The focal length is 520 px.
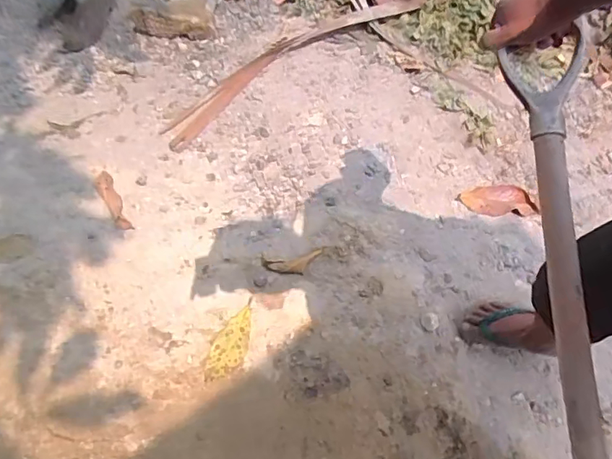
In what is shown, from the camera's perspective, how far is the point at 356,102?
5.078 feet

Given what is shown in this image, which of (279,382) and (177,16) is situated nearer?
(279,382)

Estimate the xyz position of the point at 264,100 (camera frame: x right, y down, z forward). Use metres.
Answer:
(-0.124, -0.392, 1.546)

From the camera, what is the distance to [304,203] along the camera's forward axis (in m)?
1.382

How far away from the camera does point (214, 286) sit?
1.246 m

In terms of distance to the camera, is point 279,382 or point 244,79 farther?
point 244,79

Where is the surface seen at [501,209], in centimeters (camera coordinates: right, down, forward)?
(53.0, -5.7, 139.2)

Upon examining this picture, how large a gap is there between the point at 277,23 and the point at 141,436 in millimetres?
1311

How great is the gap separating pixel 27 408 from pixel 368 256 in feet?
2.608

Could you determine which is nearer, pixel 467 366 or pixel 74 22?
pixel 467 366

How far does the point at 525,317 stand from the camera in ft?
3.583

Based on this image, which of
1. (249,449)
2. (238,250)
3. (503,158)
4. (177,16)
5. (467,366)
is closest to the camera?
(249,449)

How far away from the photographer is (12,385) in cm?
107.7

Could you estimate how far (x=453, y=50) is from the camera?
1.700 m

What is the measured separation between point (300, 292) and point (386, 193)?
0.371 m

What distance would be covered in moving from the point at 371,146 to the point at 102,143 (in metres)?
0.765

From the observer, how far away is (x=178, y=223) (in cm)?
134.1

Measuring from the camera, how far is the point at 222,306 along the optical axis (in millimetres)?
1218

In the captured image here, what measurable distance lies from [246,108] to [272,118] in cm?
9.0

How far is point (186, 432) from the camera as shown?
1045mm

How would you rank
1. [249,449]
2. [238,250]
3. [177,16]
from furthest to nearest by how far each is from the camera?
1. [177,16]
2. [238,250]
3. [249,449]

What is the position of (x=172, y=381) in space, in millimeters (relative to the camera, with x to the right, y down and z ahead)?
(-277, 313, 1115)

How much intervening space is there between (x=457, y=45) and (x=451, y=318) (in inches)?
38.55
